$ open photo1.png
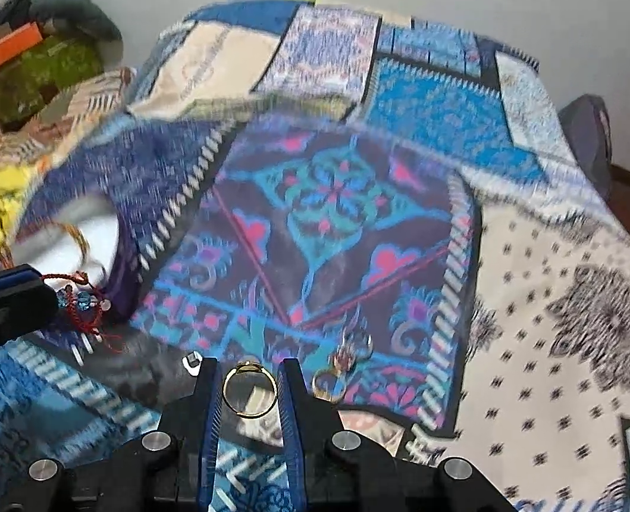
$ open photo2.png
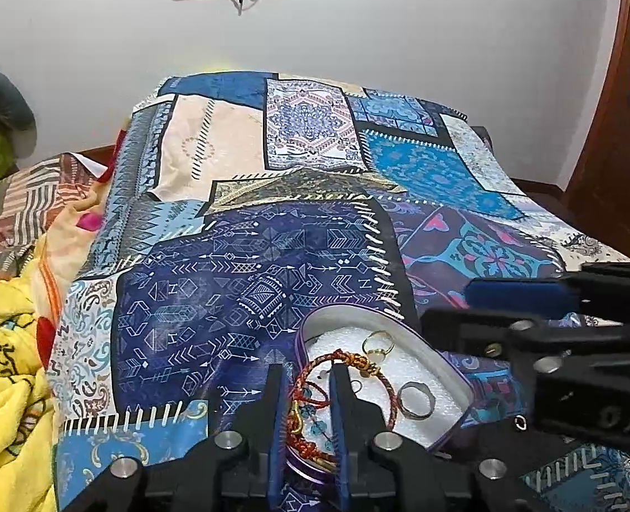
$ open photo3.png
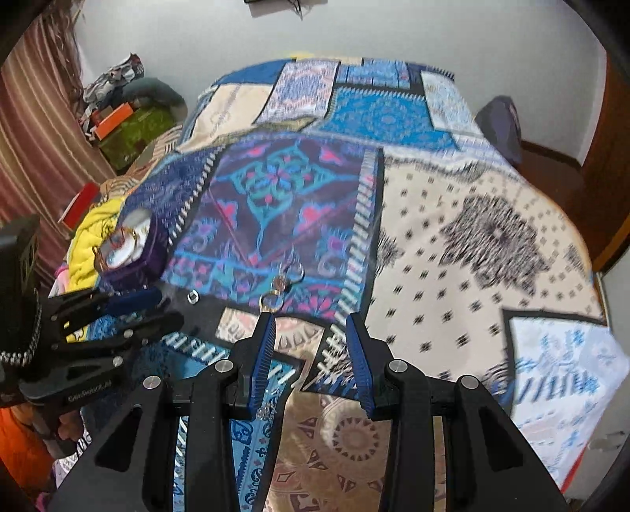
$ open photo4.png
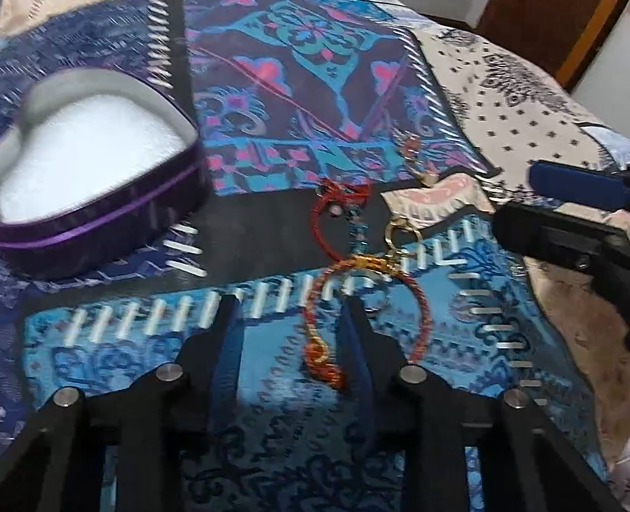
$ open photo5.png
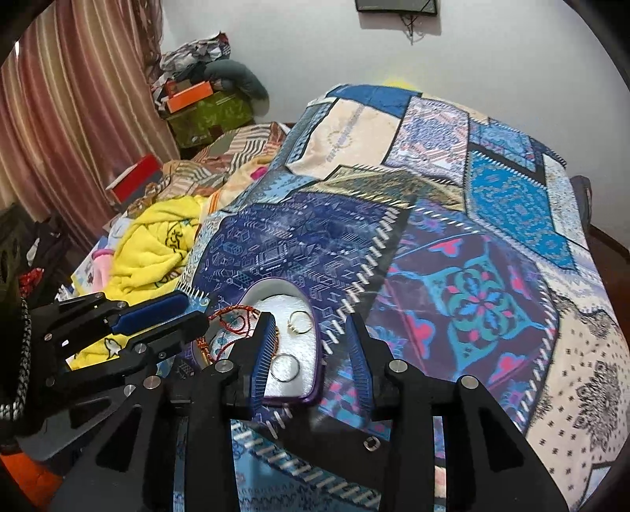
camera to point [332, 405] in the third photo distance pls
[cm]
about 12.8 centimeters
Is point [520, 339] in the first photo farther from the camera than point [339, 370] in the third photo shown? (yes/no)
yes
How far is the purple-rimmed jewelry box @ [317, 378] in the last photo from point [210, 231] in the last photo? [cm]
about 24.7 centimeters
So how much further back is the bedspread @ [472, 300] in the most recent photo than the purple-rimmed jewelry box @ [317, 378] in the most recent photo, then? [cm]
about 2.5 centimeters
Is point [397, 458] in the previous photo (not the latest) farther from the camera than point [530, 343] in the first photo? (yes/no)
no
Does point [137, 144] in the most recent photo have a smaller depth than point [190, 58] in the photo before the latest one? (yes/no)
no
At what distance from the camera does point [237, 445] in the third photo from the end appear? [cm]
about 12.1 centimeters
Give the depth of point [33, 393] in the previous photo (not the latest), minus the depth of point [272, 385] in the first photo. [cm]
-9.6 centimeters
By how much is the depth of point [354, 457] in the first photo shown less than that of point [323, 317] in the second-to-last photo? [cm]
6.2 centimeters
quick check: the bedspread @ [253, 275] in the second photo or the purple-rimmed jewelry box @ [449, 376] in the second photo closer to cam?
the purple-rimmed jewelry box
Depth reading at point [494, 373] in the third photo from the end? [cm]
about 8.4 centimeters
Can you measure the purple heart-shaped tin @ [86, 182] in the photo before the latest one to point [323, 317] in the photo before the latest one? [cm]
about 10.5 centimeters
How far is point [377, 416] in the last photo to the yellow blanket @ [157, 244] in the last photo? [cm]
about 46.2 centimeters
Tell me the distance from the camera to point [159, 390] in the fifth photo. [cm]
about 5.9 centimeters
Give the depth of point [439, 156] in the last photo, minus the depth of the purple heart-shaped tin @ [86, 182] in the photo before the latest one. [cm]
31.0 centimeters
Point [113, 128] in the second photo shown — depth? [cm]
about 121.2 centimeters
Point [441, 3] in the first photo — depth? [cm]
about 105.6 centimeters
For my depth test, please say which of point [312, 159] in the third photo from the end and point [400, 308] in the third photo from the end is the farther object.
point [312, 159] in the third photo from the end
